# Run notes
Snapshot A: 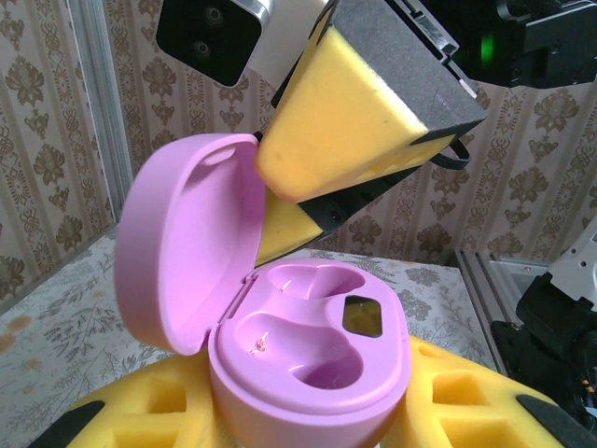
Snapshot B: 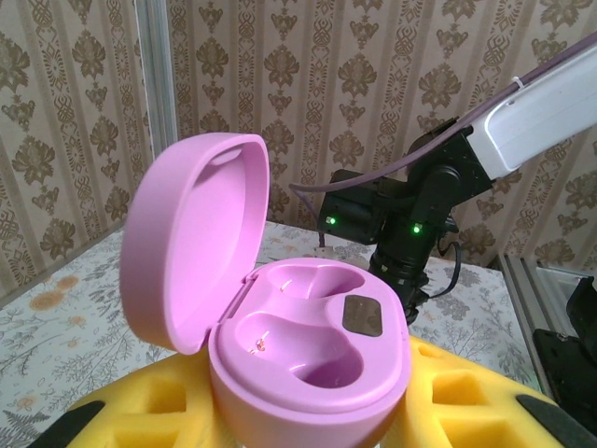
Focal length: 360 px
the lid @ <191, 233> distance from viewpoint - 3.1 in.
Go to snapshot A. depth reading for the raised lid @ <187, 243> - 3.1 in.
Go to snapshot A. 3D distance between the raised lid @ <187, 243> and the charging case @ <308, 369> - 1.4 in.
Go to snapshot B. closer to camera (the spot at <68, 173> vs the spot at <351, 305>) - The spot at <351, 305>.
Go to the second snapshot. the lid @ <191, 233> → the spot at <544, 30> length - 26.2 in.
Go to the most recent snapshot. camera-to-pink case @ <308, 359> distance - 2.8 in.
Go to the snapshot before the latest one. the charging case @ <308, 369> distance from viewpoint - 2.8 in.
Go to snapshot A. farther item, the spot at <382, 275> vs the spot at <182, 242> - The spot at <382, 275>.
